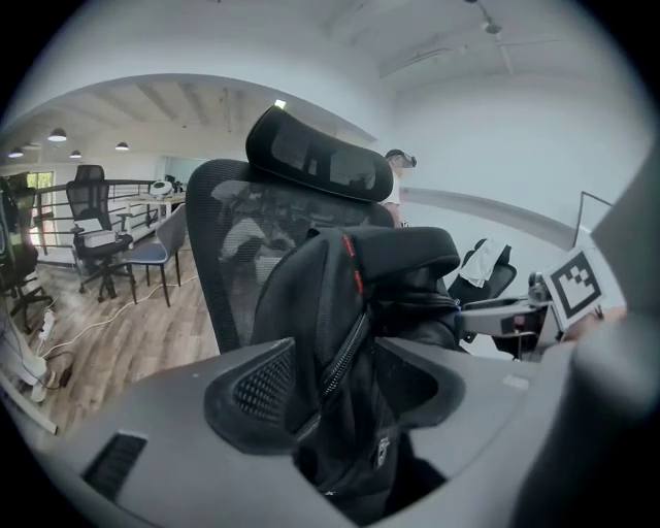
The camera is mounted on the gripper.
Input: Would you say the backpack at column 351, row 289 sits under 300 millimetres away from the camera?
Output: yes
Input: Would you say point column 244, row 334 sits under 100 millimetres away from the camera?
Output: no
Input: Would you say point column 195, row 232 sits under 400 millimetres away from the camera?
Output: yes
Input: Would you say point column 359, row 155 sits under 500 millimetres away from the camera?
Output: yes
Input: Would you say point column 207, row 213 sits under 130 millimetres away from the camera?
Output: no
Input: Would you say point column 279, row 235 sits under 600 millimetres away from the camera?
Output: yes
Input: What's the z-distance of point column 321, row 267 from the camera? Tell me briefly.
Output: Roughly 121 millimetres from the viewpoint.
